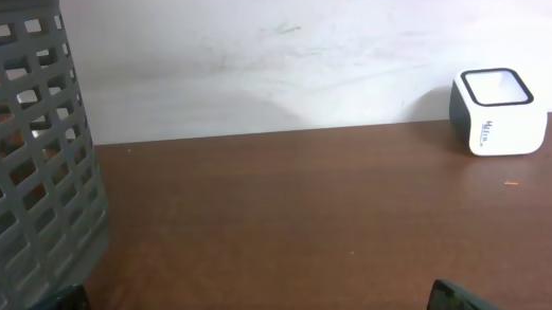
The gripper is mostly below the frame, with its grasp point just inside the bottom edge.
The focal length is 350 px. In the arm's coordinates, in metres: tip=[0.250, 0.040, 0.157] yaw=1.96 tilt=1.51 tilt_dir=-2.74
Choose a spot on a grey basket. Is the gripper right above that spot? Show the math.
Grey basket: at (14, 203)
Going straight down, the gripper lands: below the image
Offset right in the image ≈ -0.188 m
Offset up in the image ≈ 0.140 m
Image right, in the arm's axes = (cos(yaw), sin(yaw)) = (cos(1.96), sin(1.96)) = (-0.379, 0.925)
Image up, in the arm's axes = (-sin(yaw), cos(yaw)) = (-0.925, -0.379)
Move = offset right × image right + offset up × image up = -0.188 × (-0.379, 0.925) + 0.140 × (-0.925, -0.379) = (-0.058, -0.227) m
Goal = tip + move = (0.250, 0.040) + (-0.058, -0.227) = (0.192, -0.187) m
Length of the move = √((-0.058)² + (-0.227)²) = 0.234 m
Lined up (within 0.02 m)? 0.234 ≥ 0.02, so no
